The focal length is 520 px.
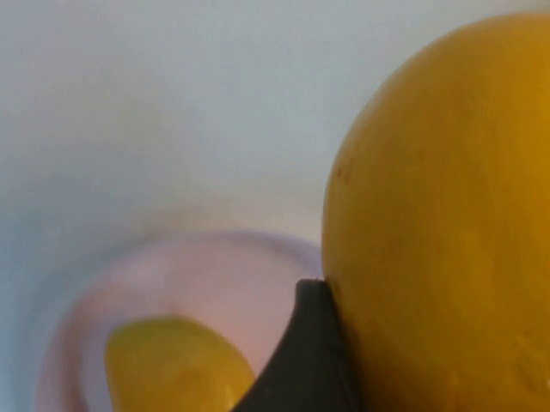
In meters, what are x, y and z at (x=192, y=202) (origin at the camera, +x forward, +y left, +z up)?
(0.254, 0.038, 0.008)

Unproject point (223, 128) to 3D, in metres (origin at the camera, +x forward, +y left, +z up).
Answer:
(0.255, 0.024, 0.044)

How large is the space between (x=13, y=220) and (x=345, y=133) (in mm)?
169

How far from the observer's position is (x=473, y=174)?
7.5cm

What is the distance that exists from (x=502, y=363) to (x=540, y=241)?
1.7 centimetres

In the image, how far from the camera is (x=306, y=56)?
0.825 ft

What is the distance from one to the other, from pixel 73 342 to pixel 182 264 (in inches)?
2.65

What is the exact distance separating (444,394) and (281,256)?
0.179m

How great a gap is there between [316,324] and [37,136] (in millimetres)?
214

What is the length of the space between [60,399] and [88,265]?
0.223 feet

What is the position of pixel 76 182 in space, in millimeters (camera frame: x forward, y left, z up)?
(258, 96, 17)

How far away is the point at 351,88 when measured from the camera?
0.252 m

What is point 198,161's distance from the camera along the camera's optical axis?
0.255 meters

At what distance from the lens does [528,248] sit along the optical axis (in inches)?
2.72

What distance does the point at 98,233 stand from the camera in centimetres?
25.7

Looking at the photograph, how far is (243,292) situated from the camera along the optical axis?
0.836 ft

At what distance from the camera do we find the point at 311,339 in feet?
0.287

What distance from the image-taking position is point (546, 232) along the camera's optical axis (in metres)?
0.068

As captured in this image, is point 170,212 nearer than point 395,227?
No

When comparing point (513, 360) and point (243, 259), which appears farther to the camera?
point (243, 259)

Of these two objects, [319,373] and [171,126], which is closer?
[319,373]
